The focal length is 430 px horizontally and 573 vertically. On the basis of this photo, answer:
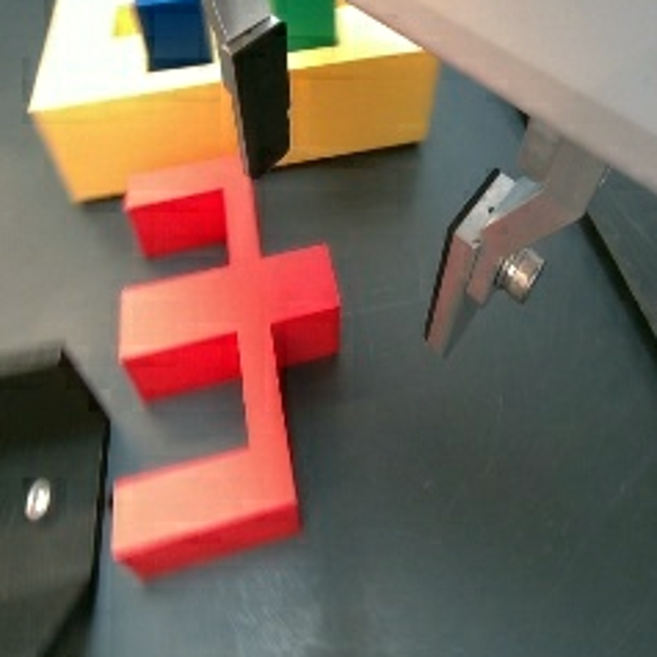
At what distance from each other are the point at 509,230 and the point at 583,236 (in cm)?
19.3

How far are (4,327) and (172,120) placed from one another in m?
0.125

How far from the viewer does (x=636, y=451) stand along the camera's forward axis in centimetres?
20.2

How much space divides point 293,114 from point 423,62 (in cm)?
8.0

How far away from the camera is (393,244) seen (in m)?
0.256

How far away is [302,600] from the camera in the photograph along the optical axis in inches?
6.84

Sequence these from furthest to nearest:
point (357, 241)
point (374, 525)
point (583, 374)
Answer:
point (357, 241)
point (583, 374)
point (374, 525)

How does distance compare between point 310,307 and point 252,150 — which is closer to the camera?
point 252,150

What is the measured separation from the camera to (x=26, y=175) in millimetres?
281

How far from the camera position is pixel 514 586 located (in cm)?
17.6

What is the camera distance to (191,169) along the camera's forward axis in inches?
9.42

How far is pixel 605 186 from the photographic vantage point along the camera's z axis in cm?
25.0

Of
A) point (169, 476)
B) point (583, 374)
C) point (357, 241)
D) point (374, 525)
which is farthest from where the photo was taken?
point (357, 241)

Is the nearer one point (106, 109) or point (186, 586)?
point (186, 586)

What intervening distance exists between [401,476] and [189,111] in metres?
0.189

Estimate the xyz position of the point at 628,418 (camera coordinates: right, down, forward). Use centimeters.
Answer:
(14.5, 3.3, 20.9)

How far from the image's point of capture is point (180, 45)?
236 mm

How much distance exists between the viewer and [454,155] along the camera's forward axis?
0.955 ft

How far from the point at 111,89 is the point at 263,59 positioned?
0.123 meters

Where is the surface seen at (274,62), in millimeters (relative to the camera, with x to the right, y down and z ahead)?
(-20, -75, 159)

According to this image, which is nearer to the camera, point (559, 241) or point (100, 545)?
point (100, 545)

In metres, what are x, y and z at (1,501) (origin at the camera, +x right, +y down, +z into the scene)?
(-0.141, 0.056, 0.182)

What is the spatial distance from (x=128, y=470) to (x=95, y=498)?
0.016m
